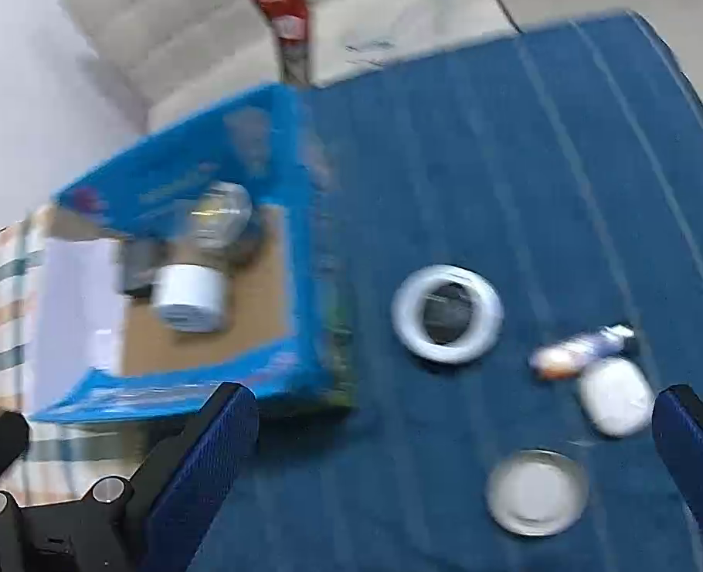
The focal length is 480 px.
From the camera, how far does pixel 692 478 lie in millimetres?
76

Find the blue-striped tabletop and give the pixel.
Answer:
(534, 205)

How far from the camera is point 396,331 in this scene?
0.394m

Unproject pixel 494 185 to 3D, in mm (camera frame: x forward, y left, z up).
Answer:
(395, -124, 88)

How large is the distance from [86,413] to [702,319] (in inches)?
20.66

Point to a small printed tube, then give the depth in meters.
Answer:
(580, 350), 0.325 meters

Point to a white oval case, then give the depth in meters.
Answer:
(614,396), 0.298 meters

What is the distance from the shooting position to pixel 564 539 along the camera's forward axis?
29.7 centimetres

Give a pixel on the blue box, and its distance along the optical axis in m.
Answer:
(302, 220), 0.329 m

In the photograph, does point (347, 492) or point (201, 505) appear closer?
point (201, 505)

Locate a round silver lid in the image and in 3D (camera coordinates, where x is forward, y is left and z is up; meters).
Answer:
(536, 492), at (0.305, -0.127, -0.154)

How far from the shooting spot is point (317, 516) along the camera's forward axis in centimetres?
37.9

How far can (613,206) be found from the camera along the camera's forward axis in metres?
0.348

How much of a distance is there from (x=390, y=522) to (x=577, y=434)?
0.165 metres

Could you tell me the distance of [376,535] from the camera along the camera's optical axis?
35.5 cm

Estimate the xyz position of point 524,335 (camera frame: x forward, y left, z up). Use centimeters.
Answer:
(35.2, -13.4, -4.0)

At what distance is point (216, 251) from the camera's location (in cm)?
43.5

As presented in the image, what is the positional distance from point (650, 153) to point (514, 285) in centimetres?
17.5

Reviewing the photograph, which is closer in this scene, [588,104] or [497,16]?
[588,104]

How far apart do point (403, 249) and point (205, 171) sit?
8.54 inches

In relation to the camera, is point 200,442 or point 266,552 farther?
point 266,552

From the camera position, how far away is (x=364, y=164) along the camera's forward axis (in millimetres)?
452
